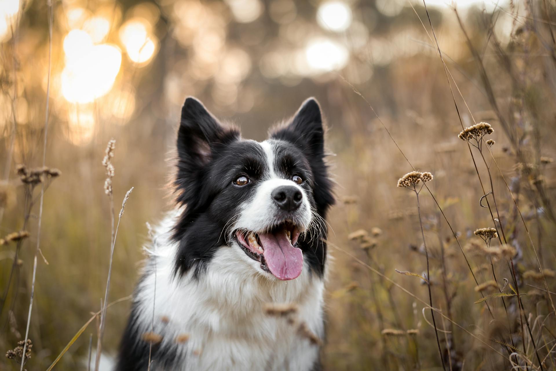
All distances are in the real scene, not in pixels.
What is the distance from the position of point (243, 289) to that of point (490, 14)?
2.36m

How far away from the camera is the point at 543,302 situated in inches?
110

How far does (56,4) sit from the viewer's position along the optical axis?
4.30 m

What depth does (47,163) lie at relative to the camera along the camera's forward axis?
513cm

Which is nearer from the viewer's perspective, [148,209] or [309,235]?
[309,235]

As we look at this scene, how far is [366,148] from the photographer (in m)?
4.81

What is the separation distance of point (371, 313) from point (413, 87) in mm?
3651

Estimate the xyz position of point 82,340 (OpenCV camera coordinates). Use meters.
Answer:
(-1.93, 1.52, 3.66)

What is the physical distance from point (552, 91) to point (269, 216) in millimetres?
1853

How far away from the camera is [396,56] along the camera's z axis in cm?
580

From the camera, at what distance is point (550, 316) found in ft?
7.77

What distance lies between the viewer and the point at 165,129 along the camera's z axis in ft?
24.1

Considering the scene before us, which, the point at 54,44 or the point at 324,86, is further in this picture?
the point at 324,86

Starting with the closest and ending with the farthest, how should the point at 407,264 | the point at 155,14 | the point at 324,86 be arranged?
the point at 407,264
the point at 155,14
the point at 324,86

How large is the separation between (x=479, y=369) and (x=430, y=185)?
2.13 meters

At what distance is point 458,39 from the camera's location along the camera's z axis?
6.18 metres

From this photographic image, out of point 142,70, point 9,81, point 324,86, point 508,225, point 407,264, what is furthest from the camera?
point 324,86

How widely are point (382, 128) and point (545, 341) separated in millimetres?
2747

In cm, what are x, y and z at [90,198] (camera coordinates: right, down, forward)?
(-229, 16, 453)

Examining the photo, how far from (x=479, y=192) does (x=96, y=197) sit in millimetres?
4569

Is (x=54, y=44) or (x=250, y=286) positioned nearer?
(x=250, y=286)

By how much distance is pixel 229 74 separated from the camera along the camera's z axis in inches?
582

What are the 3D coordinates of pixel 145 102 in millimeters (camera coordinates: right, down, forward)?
(-2503, -1567, 7016)
